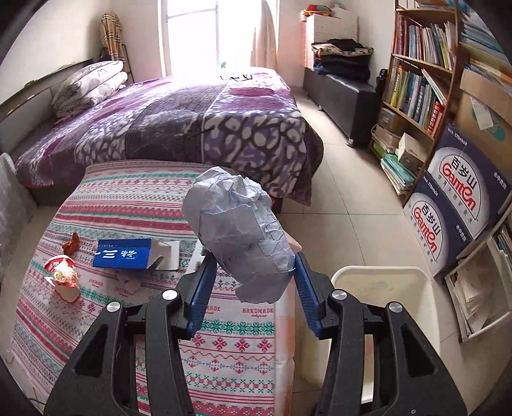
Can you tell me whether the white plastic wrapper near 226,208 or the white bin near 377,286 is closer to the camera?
the white plastic wrapper
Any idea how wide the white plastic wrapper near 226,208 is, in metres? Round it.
0.04 metres
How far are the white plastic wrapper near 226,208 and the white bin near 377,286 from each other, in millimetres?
357 millimetres
